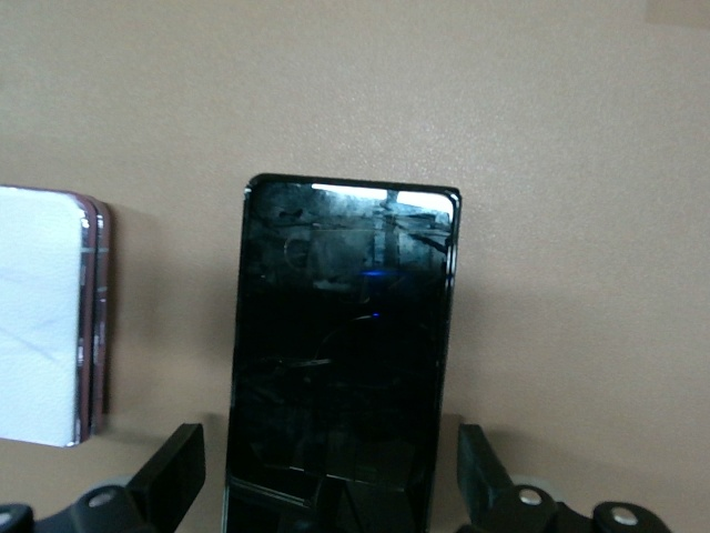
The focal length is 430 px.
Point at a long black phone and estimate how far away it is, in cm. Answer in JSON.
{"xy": [343, 355], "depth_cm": 14.0}
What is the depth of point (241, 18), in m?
0.145
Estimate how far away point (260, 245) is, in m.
0.140
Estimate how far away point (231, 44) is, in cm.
14.6
